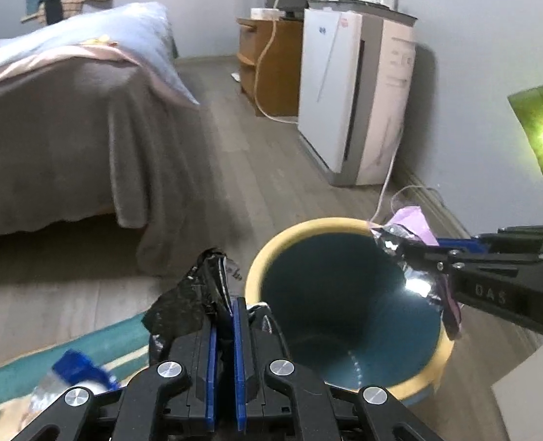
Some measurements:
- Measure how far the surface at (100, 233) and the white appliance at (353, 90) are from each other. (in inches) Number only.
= 32.2
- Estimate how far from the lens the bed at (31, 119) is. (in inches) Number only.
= 16.4
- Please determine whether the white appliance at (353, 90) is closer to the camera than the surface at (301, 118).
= Yep
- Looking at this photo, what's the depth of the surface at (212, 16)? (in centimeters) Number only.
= 237.9
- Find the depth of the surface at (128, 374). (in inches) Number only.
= 9.7
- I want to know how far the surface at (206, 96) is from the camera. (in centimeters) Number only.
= 169.6
